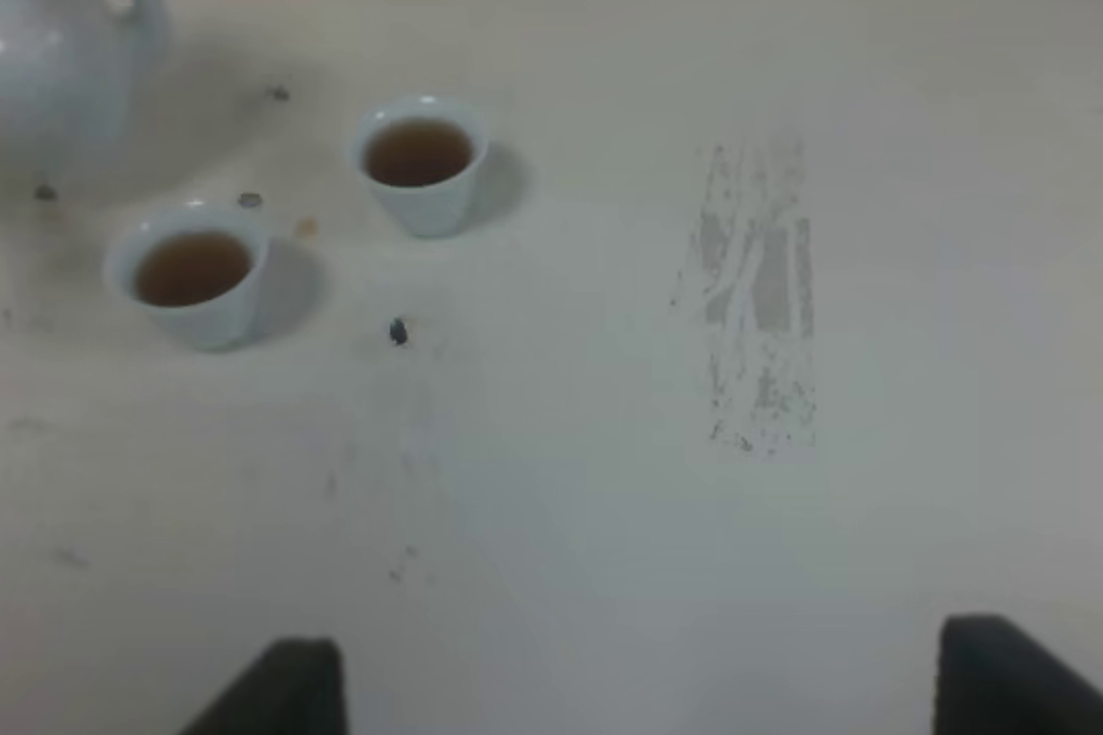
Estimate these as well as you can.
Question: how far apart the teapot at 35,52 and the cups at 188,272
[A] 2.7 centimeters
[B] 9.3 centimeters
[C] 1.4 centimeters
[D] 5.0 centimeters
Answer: B

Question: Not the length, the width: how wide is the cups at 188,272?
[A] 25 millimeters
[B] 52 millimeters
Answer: B

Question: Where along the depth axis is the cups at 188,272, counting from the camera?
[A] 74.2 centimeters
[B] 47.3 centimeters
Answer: B

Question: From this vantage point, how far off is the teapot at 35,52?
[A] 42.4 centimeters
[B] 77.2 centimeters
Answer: A

